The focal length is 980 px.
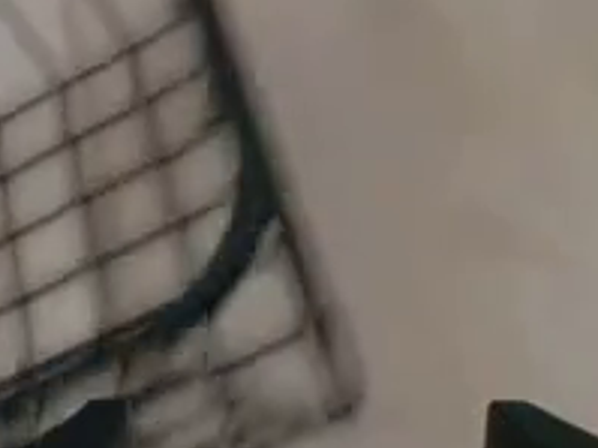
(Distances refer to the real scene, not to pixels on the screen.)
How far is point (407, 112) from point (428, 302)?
5.9 centimetres

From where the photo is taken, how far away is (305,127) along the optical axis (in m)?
0.292

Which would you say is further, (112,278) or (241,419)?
(112,278)

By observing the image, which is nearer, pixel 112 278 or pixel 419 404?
pixel 419 404

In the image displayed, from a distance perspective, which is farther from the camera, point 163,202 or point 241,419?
point 163,202

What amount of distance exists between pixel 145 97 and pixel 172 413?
110 mm

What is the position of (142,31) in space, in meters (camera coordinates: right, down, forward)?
(-0.054, -0.066, 0.334)

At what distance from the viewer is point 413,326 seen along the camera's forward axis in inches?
9.87

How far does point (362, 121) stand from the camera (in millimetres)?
285

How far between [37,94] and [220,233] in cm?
10.2

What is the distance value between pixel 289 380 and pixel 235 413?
17mm

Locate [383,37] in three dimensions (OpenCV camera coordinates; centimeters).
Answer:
(2.4, -5.5, 29.6)

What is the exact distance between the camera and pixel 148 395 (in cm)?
26.7

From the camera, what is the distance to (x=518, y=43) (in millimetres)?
278

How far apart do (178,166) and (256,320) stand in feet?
0.204

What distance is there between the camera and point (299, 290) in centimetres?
26.6

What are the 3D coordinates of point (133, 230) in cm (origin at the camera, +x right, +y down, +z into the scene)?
(-5.2, 0.2, 29.8)

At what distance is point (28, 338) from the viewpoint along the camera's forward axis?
0.294 m

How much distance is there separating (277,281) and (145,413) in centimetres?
5.2

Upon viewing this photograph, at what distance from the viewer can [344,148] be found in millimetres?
284

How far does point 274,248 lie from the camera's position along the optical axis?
10.86 inches
